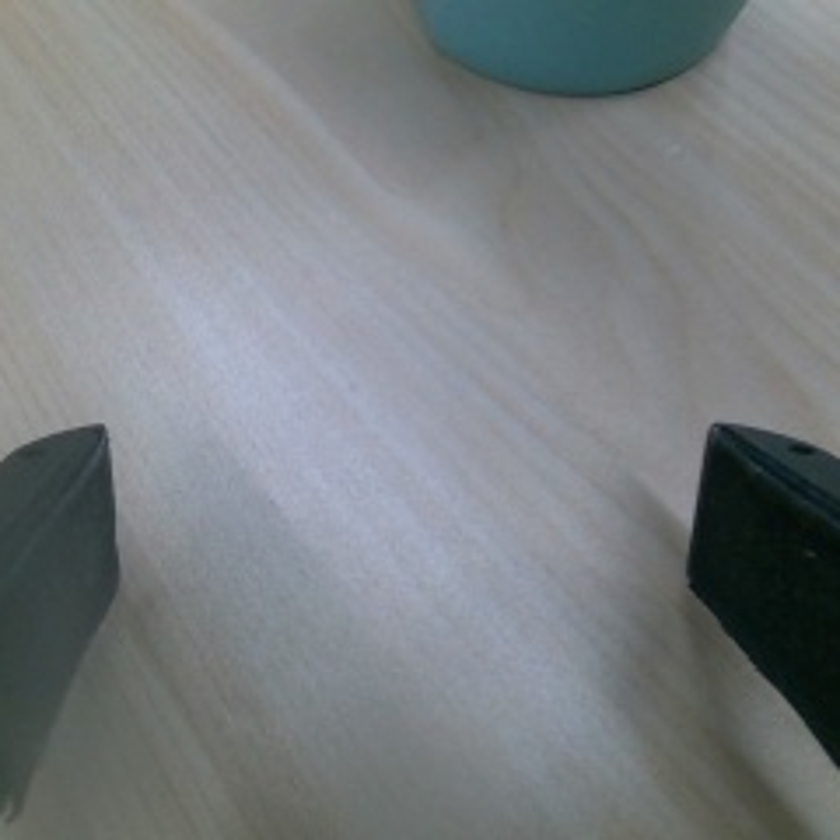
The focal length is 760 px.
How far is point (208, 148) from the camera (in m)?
0.15
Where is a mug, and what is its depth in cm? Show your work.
Position in the image: (579, 47)
Endpoints: (439, 47), (712, 47)
Apparent size = 712 - 439 = 273 px
True size ≈ 5.2 cm
Distance from the camera = focal length · true size / apparent size = 760 · 5.2 / 273 = 14.5 cm
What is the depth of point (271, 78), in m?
0.15
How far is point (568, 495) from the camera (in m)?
0.11
